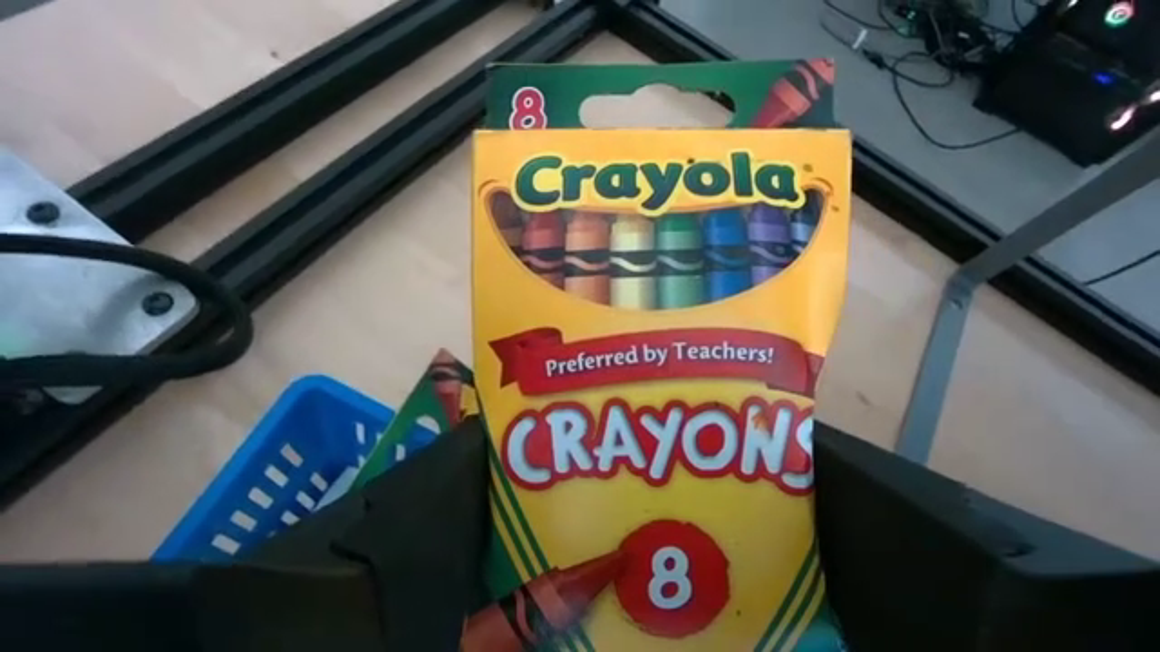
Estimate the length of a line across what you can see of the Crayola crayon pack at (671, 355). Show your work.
Actual size ≈ 5.6 cm
Opposite edges: (475, 355), (823, 355)
Apparent size = 823 − 475 = 348 px
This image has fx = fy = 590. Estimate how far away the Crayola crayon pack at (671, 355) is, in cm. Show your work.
Distance = focal length × actual size / apparent size = 590 × 5.6 / 348 = 9.5 cm
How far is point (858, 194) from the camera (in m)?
0.352
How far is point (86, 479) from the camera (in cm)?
20.1
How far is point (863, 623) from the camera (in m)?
0.081
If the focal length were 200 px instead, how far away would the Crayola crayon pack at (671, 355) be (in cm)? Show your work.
Distance = focal length × actual size / apparent size = 200 × 5.6 / 348 = 3.2 cm
